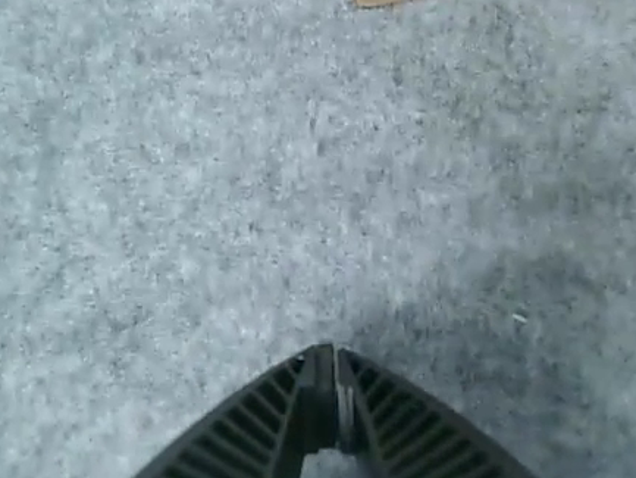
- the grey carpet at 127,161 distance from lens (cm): 18
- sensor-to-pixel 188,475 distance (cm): 9
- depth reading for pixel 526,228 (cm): 16
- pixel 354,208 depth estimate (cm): 17
